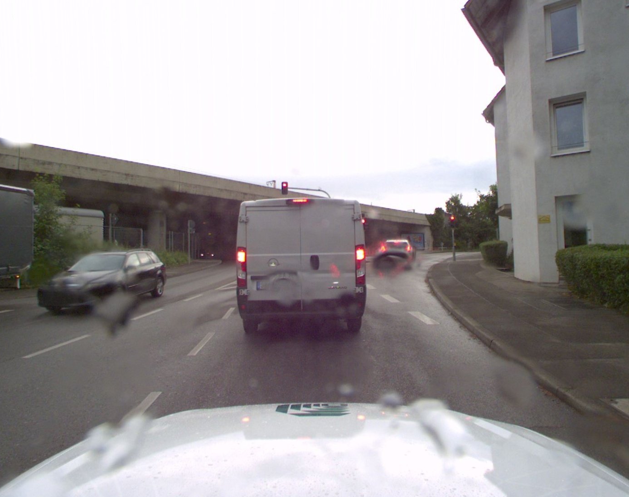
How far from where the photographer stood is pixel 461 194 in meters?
79.6

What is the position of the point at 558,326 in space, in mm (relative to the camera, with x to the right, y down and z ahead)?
(3780, 1192, 6923)

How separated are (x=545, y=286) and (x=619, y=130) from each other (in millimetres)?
4384

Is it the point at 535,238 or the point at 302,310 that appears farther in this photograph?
the point at 535,238

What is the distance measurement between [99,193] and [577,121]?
30.9 m

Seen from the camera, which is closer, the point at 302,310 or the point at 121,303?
the point at 302,310

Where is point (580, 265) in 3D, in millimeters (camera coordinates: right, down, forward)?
(5510, 332, 9245)

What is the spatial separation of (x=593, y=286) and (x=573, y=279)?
99 cm

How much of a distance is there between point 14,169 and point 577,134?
2887 cm

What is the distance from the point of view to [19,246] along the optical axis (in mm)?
12209

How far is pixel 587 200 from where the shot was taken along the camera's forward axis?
12065 mm

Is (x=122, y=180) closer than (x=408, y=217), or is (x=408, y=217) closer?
(x=122, y=180)

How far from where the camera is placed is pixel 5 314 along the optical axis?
10.3 meters

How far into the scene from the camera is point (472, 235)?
261 feet

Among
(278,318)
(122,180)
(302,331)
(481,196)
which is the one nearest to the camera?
(302,331)

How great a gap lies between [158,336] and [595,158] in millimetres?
11642

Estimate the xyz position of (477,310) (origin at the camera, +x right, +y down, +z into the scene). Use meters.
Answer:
(3.26, 1.21, 8.89)

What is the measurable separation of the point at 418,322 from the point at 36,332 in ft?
22.9

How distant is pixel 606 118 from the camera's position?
11.6 meters

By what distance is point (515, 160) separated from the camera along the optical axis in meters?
14.7

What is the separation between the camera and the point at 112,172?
30581mm

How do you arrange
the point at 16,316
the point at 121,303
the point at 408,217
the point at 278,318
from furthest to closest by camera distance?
the point at 408,217 → the point at 121,303 → the point at 16,316 → the point at 278,318

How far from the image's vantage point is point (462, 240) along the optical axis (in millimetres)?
76792
